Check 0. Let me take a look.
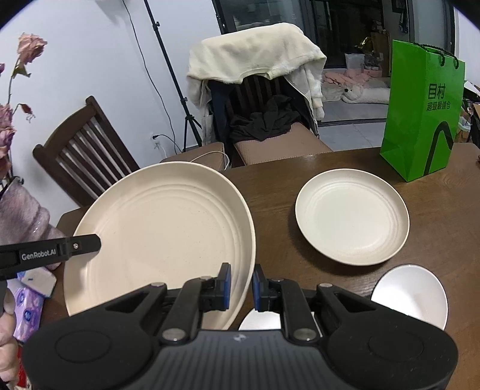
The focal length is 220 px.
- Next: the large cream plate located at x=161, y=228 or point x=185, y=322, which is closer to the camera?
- point x=185, y=322
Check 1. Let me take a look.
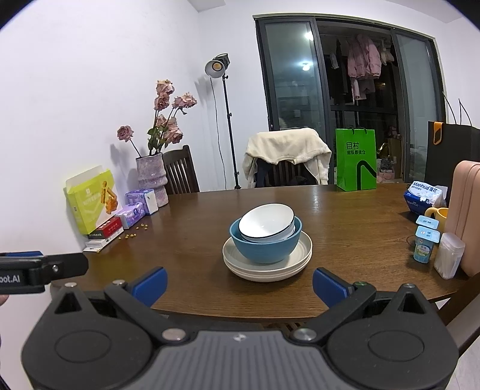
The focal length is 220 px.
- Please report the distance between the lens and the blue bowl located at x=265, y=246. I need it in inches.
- 16.3 in
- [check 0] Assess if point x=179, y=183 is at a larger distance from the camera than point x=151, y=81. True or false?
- false
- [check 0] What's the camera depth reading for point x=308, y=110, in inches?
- 40.7 in
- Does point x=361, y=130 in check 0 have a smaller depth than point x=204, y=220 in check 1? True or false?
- false
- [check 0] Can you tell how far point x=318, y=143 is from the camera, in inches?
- 36.0 in
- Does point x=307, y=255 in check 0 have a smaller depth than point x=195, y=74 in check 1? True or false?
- true
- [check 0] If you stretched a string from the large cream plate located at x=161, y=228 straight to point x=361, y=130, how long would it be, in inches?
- 81.0 in
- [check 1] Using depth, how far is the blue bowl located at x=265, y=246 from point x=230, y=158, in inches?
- 70.6 in
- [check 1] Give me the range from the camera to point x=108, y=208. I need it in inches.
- 28.7 in
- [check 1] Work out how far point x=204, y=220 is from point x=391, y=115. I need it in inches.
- 166.3 in
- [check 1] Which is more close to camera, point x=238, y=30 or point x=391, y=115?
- point x=238, y=30
